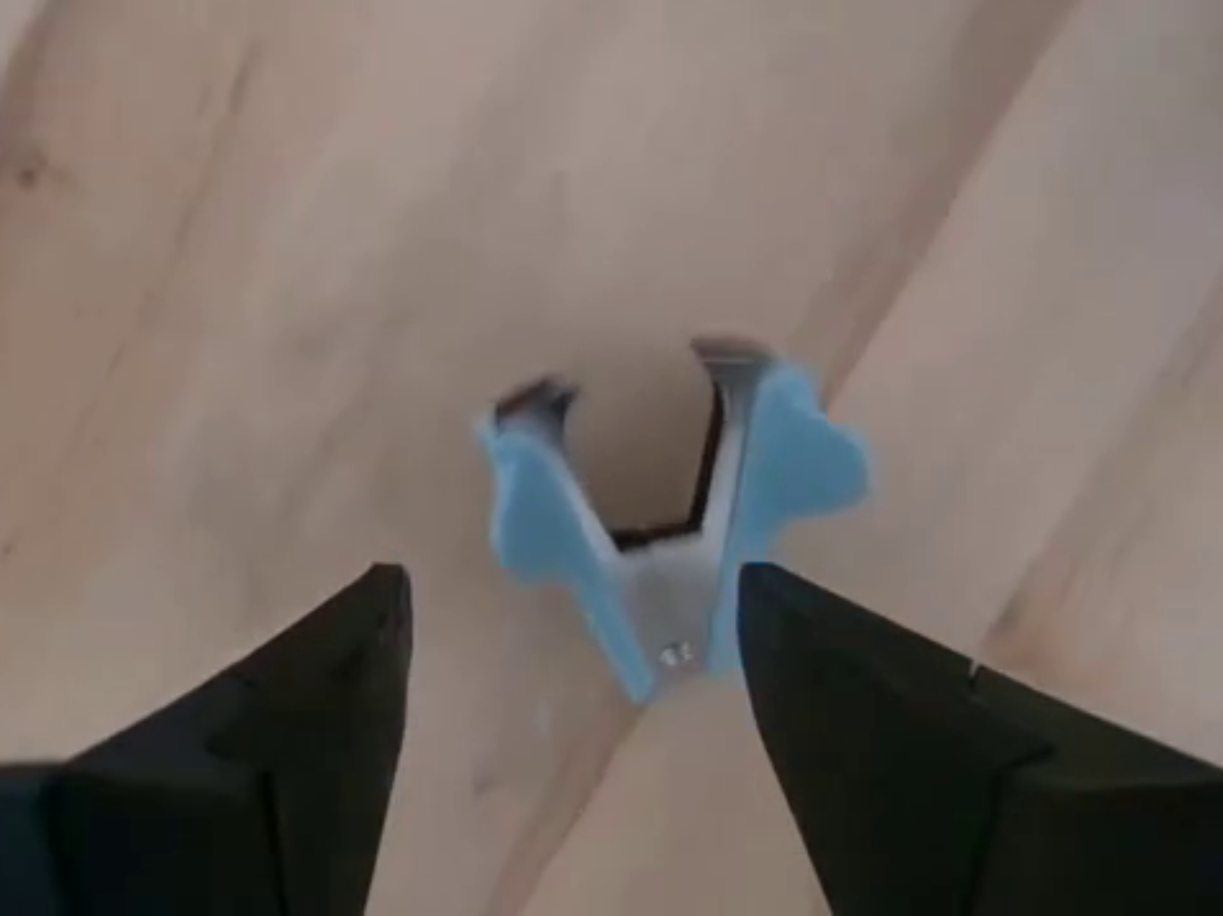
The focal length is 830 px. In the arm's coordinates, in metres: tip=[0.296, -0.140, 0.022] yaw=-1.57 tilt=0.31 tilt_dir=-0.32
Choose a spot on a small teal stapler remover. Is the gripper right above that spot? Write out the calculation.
Small teal stapler remover: pixel (649, 578)
Going straight down, the gripper lands at: (575, 597)
Gap right in the image ≈ 0.011 m
Gap up in the image ≈ 0.003 m
Image right, in the arm's axes = (cos(yaw), sin(yaw)) = (cos(-1.57), sin(-1.57)) = (0.001, -1.000)
Image up, in the arm's axes = (-sin(yaw), cos(yaw)) = (1.000, 0.001)
Move = gap right · image right + gap up · image up = 0.011 · (0.001, -1.000) + 0.003 · (1.000, 0.001) = (0.003, -0.011) m
Target = tip + move = (0.296, -0.140) + (0.003, -0.011) = (0.299, -0.151) m
Length of the move = √(0.003² + (-0.011)²) = 0.011 m
Lined up (within 0.02 m)? 0.011 < 0.02, so yes
